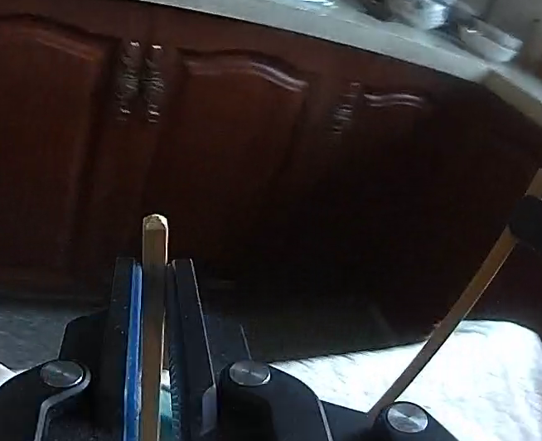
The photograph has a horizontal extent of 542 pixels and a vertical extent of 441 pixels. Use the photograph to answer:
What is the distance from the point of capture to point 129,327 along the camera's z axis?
93mm

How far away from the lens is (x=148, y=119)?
885 mm

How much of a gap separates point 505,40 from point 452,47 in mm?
296

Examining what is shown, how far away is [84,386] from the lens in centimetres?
7.6

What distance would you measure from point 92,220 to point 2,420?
0.97m

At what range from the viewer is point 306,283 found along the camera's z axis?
1.35 metres

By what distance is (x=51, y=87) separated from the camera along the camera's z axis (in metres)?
0.78

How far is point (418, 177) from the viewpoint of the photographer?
4.086ft

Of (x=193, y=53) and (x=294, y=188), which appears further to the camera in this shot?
(x=294, y=188)

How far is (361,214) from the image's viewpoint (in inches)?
48.99

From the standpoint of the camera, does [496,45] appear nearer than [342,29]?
No

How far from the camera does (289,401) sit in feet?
0.26

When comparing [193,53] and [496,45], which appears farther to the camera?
[496,45]

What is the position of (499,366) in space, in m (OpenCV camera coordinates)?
(0.305, 0.193, 0.604)

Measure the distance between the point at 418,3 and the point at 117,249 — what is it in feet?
2.98

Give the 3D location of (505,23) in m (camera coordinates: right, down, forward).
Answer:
(0.778, -0.579, 1.425)

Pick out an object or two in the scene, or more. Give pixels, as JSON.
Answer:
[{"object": "chopstick", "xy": [154, 360]}]

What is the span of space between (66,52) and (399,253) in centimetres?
100.8
